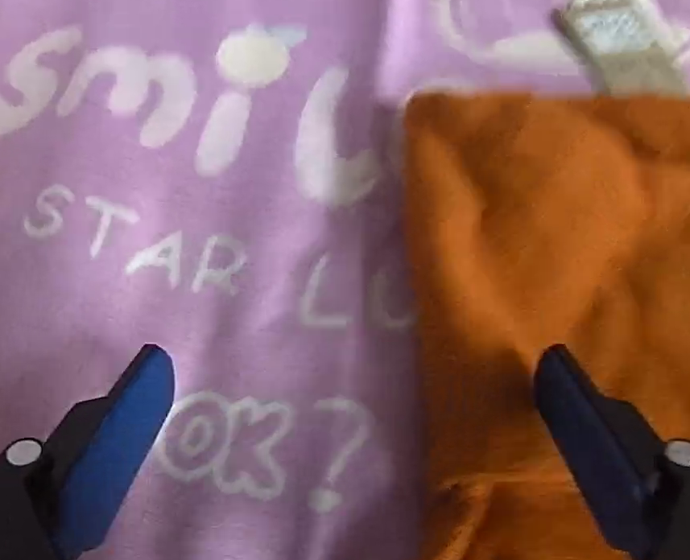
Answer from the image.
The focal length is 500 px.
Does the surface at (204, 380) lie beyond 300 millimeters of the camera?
Nope.
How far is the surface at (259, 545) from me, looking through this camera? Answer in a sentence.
I'd say 114 millimeters.
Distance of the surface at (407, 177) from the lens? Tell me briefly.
Somewhere near 154 millimeters.
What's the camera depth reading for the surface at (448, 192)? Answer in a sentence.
It's about 143 millimeters away.
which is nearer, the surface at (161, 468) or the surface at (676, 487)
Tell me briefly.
Going with the surface at (676, 487).
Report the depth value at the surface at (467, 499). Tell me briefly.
About 110 millimeters from the camera.
